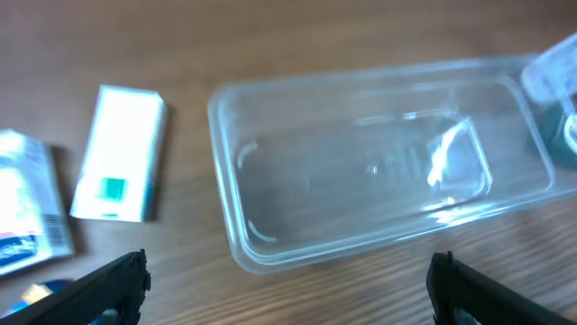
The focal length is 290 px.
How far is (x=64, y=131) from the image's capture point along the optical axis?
0.914ft

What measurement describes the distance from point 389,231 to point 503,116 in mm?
228

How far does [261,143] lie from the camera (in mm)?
310

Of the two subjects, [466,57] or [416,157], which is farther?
[466,57]

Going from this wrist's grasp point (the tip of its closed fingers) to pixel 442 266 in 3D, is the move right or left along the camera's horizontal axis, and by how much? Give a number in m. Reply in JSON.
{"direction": "right", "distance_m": 0.046}

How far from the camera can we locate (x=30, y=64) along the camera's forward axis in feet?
0.951

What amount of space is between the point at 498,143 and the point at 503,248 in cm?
12.7

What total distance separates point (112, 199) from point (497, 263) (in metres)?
0.395

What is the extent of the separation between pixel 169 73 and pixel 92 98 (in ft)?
0.258

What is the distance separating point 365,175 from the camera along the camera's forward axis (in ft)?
1.052

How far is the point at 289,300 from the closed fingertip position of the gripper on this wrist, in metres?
0.202

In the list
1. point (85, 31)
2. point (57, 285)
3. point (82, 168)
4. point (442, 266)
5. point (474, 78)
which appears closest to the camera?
point (442, 266)

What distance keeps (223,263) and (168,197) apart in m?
0.081

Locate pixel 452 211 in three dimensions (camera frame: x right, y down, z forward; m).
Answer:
(0.183, 0.054, 0.328)

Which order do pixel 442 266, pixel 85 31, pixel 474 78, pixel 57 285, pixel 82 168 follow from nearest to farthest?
pixel 442 266, pixel 57 285, pixel 82 168, pixel 85 31, pixel 474 78

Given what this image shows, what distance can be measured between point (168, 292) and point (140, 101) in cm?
17.6

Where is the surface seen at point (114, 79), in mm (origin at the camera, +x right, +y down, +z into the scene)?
(-182, -86, 301)

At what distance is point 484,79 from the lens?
0.388 m

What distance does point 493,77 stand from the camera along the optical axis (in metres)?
0.392

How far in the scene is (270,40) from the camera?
1.135 ft

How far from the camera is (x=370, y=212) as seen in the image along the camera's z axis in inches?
12.22

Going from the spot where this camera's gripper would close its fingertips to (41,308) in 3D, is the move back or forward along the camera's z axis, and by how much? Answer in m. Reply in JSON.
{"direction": "back", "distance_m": 0.035}

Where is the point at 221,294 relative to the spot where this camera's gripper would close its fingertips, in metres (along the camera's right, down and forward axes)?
(-0.061, 0.085, 0.169)

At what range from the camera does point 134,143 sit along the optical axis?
262 mm

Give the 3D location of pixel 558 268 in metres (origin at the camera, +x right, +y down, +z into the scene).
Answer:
(0.307, 0.120, 0.332)

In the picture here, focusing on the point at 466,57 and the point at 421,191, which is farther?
the point at 466,57

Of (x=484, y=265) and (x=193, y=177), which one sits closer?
(x=193, y=177)
